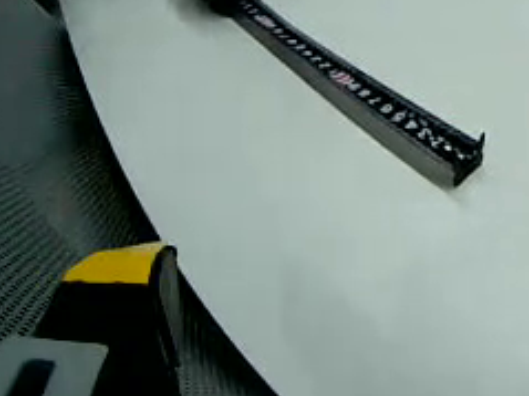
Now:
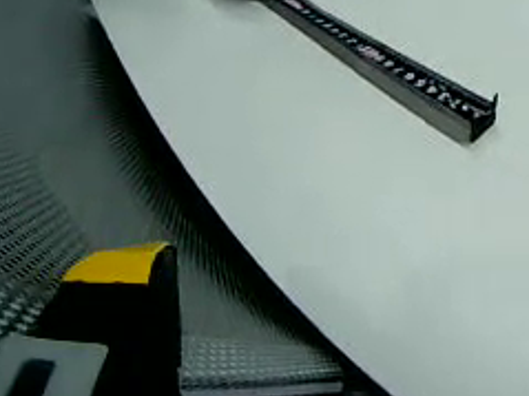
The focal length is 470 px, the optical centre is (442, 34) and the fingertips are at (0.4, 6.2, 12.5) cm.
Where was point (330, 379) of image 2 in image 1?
out of view
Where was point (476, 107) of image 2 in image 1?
[461, 147]
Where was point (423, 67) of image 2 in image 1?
[402, 98]
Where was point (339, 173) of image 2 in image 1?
[307, 220]
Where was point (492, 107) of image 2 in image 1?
[478, 147]
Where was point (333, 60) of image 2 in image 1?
[305, 87]
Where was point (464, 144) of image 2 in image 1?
[446, 189]
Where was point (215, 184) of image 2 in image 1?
[172, 231]
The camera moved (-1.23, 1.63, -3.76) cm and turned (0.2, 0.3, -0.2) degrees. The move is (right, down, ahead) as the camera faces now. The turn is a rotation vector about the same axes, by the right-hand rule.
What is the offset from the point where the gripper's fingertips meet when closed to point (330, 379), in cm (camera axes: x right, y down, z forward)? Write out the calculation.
Same point in image 1: out of view, so can't triangulate
Depth ≈ 16.0 cm
Right of the camera ≈ -4.9 cm
Down from the camera ≈ 15.1 cm
From the fingertips = (right, down, depth) - fingertips = (-4.9, 15.1, 16.0) - (0.4, 6.2, 12.5) = (-5.3, 8.9, 3.5) cm
Is that point where the fingertips would close? no
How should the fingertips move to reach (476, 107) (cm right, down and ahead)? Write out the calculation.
Same point in image 1: (461, 147)
Lens distortion: small
Corrected for the turn = (461, 147) rotated by (-0.2, -0.3, 0.2) degrees = (458, 149)
Parallax in y = 149 - 107 = 42 px
Pixels from centre = 149 - 34 = 115 px
Depth = (focal length · move down - pixels from centre · move ahead) / parallax = (470 · 1.63 - 115 · (-3.76)) / 42 = (766.1 - (-432.4)) / 42 = 1198.5 / 42 = 28.5 cm
Right of the camera = (x - centre x) · depth / focal length = (476 - 442) · 28.5 / 470 = 2.1 cm
Down from the camera = (y - centre y) · depth / focal length = (107 - 34) · 28.5 / 470 = 4.4 cm
From the fingertips = (right, down, depth) - fingertips = (2.1, 4.4, 28.5) - (0.4, 6.2, 12.5) = (1.7, -1.8, 16.0) cm
Is that point where the fingertips would close? no
